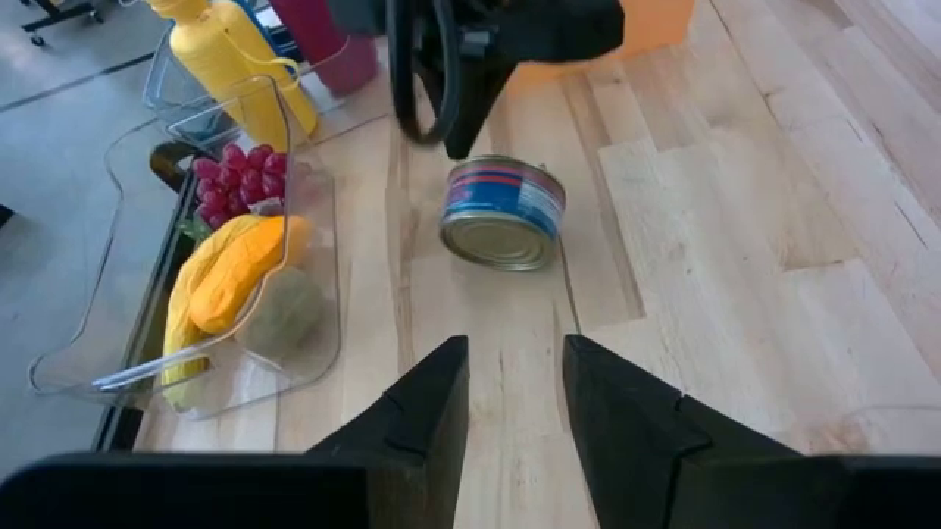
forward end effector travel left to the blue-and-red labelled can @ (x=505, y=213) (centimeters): 18.7
